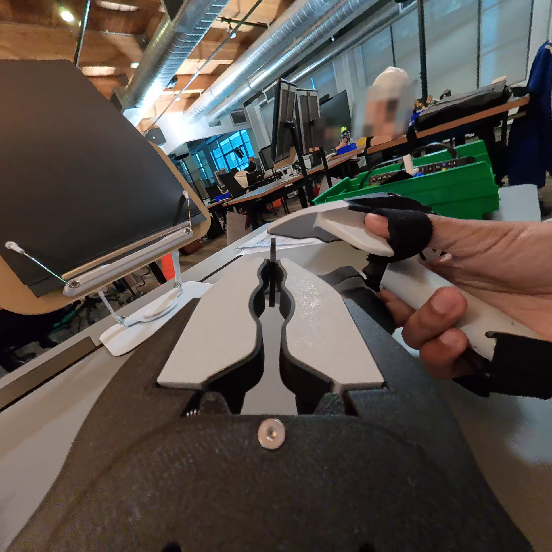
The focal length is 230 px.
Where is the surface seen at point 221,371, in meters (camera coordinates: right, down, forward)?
(-0.016, 0.027, 0.067)

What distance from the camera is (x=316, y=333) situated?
0.079 metres

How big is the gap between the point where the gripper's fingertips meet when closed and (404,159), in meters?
0.428

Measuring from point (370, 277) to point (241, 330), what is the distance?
0.474ft

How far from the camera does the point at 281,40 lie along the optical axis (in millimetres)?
4208

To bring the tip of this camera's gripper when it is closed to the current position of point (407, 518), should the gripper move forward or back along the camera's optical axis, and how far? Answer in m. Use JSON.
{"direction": "back", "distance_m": 0.105}

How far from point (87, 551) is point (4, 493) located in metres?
0.351

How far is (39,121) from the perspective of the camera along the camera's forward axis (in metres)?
0.391

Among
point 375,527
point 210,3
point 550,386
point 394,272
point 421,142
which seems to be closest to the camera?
point 375,527

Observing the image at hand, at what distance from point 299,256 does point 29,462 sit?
48.6cm

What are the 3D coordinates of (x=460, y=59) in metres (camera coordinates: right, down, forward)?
(3.758, -4.415, 4.726)

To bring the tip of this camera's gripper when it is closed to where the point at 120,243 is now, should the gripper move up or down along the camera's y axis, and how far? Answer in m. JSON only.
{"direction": "up", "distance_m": 0.045}

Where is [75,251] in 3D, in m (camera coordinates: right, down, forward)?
(-0.301, -0.036, 0.347)

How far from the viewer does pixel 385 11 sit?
4.439 meters

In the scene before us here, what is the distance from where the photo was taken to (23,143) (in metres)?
0.367

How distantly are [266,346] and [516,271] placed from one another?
0.238 m

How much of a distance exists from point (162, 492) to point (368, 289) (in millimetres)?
172

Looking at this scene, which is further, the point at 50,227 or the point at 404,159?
the point at 404,159

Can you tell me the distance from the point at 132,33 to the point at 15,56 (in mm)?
1626

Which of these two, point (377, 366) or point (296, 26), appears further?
point (296, 26)

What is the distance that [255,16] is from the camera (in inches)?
158.57

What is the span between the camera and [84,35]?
10.769ft

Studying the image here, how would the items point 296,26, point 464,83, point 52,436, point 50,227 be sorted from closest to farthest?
point 52,436 → point 50,227 → point 296,26 → point 464,83

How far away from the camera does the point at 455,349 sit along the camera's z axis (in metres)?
0.129

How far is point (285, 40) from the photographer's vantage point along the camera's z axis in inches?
167.39

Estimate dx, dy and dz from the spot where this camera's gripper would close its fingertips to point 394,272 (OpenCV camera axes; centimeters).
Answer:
(8.5, 0.7, 2.0)
